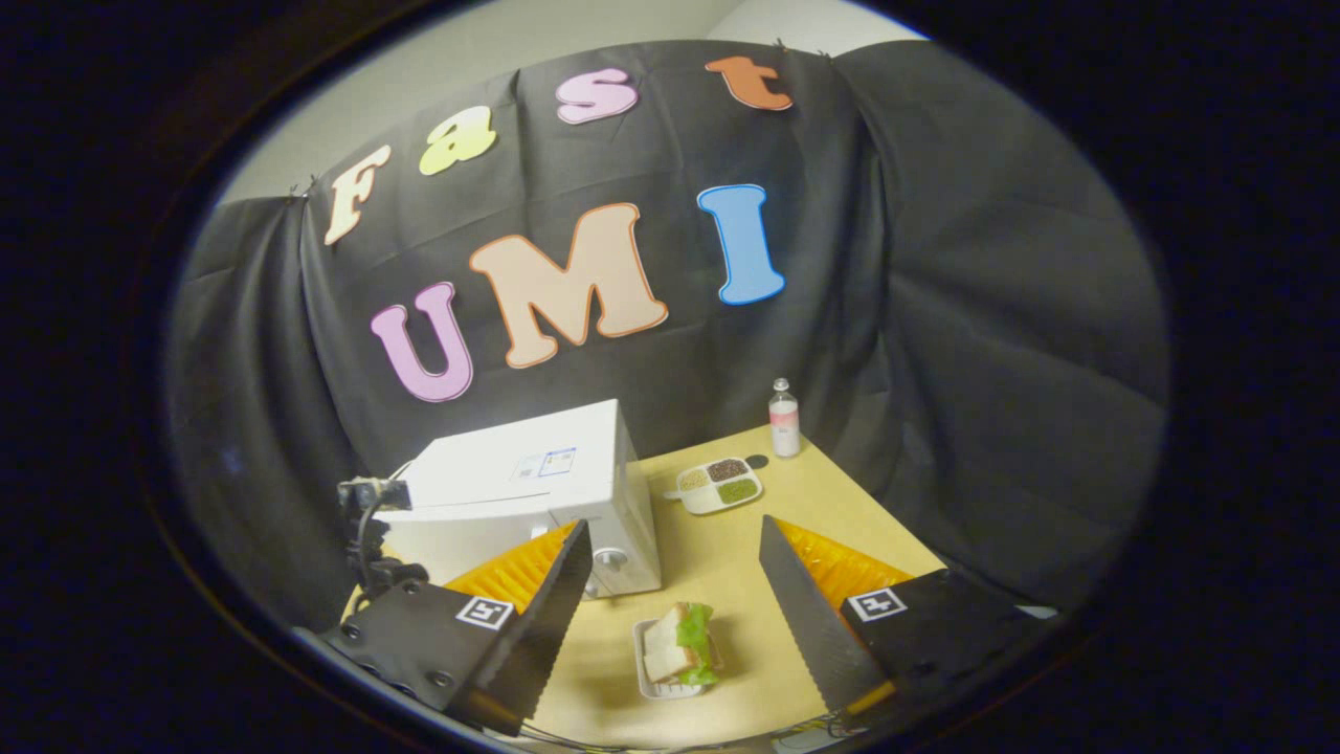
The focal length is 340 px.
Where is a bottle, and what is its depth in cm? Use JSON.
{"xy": [783, 409], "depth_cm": 60.4}
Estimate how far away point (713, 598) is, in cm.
37.7
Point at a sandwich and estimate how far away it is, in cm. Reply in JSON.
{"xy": [682, 640], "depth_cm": 23.5}
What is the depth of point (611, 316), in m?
0.645
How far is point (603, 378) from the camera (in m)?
0.690
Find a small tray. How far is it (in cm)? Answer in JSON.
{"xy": [705, 501], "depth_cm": 58.1}
